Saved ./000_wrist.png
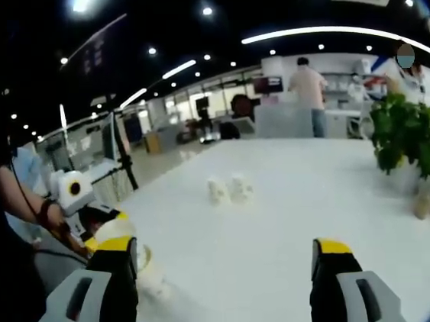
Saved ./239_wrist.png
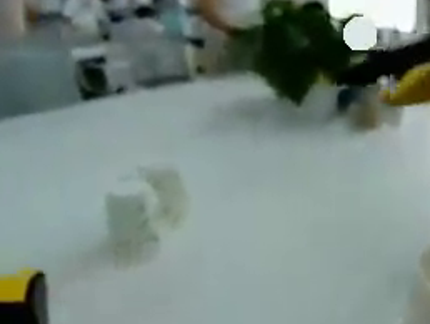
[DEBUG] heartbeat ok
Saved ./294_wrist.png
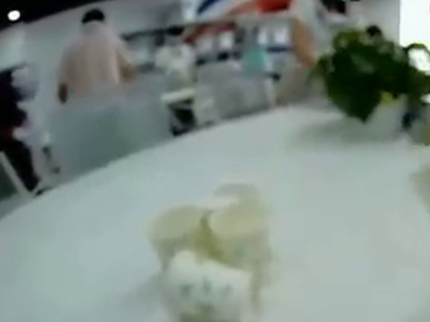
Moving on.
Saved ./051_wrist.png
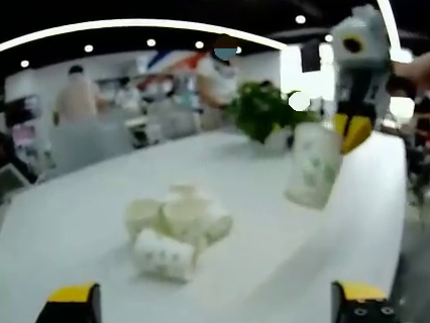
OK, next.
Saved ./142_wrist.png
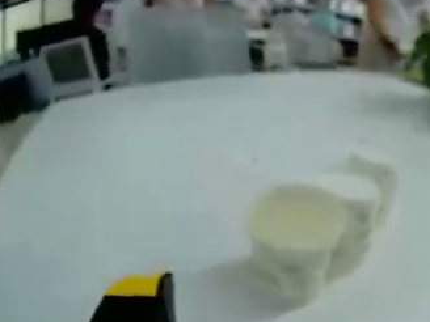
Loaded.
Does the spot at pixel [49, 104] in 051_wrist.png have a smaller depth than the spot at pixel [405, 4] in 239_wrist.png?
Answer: yes
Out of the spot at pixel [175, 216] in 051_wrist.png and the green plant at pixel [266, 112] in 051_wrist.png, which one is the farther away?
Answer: the green plant at pixel [266, 112] in 051_wrist.png
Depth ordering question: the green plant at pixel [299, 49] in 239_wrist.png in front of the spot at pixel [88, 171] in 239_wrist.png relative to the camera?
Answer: no
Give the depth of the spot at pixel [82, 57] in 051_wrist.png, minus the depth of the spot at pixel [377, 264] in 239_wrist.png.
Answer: 3.48 m
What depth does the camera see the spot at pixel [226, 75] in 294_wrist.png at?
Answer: roughly 2.87 m
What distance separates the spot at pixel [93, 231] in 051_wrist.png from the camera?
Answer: roughly 0.43 m
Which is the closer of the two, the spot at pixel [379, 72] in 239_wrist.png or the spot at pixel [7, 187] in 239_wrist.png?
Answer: the spot at pixel [379, 72] in 239_wrist.png
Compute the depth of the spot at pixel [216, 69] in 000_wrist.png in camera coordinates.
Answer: roughly 5.35 m
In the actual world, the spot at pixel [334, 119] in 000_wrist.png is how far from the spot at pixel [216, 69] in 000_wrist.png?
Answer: roughly 4.62 m
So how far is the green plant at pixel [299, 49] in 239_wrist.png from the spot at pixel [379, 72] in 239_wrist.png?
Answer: roughly 0.41 m
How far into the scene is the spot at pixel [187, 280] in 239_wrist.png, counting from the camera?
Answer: roughly 0.36 m
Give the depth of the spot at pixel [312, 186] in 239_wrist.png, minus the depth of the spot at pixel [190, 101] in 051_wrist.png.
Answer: -4.02 m
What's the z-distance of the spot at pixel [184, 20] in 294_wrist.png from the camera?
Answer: roughly 5.05 m
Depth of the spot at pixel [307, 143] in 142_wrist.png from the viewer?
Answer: roughly 0.47 m
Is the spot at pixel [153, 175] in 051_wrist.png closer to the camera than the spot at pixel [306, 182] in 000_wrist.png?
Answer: no
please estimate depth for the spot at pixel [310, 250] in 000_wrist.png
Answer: roughly 0.24 m
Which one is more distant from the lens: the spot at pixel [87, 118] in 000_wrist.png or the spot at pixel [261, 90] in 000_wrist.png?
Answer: the spot at pixel [87, 118] in 000_wrist.png
